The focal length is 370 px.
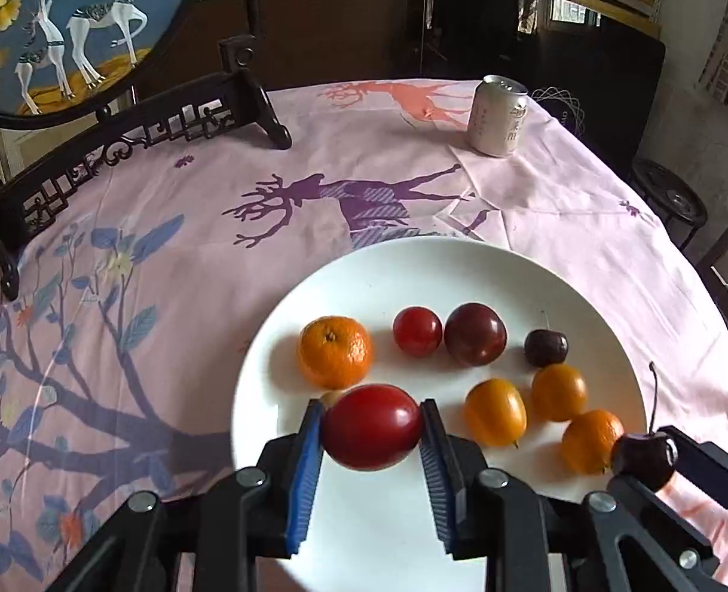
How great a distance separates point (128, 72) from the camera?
0.928ft

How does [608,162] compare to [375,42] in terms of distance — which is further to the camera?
[608,162]

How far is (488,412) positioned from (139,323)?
25.7 cm

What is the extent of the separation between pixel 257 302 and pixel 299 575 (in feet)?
0.601

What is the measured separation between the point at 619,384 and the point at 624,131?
1.444 meters

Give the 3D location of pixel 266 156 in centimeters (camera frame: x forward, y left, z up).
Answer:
(38.9, 11.1, 16.0)

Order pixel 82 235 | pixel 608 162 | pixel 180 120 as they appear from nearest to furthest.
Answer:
pixel 82 235, pixel 180 120, pixel 608 162

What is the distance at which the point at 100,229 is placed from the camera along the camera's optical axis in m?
0.317

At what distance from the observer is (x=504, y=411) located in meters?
0.182

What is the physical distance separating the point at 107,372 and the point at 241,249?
14.8 cm

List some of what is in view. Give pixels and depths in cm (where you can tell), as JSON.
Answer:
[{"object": "white plate", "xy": [429, 271], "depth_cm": 26.2}, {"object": "small red tomato", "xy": [417, 330], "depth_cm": 21.9}, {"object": "drink can", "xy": [498, 115], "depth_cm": 35.9}, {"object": "pink tablecloth", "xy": [161, 295], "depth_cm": 26.6}, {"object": "mandarin", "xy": [335, 351], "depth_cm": 20.1}, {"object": "framed deer screen", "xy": [72, 26]}]

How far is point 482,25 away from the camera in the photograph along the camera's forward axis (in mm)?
1954

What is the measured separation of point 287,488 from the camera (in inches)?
2.97

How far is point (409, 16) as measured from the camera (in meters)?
0.816

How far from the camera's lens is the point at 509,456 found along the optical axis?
0.195m

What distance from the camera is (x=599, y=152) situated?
1.176 m

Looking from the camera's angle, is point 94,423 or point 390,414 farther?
point 94,423

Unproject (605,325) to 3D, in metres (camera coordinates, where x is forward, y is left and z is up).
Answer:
(0.220, -0.171, -0.019)
